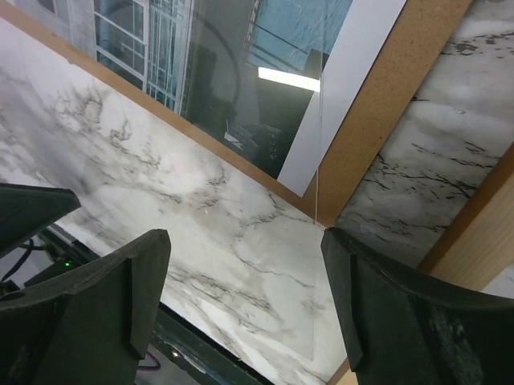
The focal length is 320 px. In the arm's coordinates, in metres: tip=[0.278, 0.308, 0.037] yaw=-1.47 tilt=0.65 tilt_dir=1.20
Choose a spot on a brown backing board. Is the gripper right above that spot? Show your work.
Brown backing board: at (385, 104)
Where the gripper would land: (273, 210)
Error right in the picture ≈ 0.046 m
Error up in the picture ≈ 0.066 m
Picture right, in the arm's axes = (cos(yaw), sin(yaw)) = (cos(-1.47), sin(-1.47)) = (0.101, -0.995)
Picture up, in the arm's axes = (-sin(yaw), cos(yaw)) = (0.995, 0.101)
Move = error right * picture right + error up * picture up = 0.046 * (0.101, -0.995) + 0.066 * (0.995, 0.101) = (0.070, -0.039) m
Target = tip + move = (0.278, 0.308) + (0.070, -0.039) = (0.348, 0.269) m
Distance to move = sqrt(0.070^2 + (-0.039)^2) = 0.080 m
Lined up (within 0.02 m)? 0.080 >= 0.02, so no
